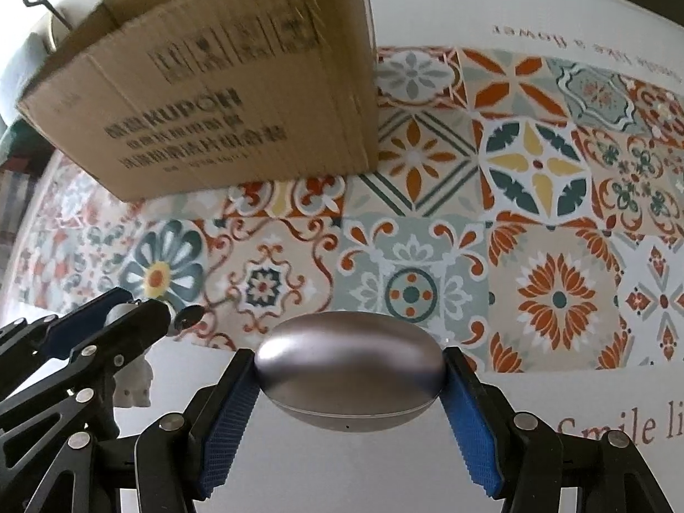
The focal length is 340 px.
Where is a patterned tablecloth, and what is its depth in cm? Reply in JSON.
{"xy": [537, 241], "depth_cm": 18.9}
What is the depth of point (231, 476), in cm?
16.9
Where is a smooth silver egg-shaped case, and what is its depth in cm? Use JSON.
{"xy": [347, 374], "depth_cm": 9.5}
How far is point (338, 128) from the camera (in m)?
0.180
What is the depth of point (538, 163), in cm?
20.9
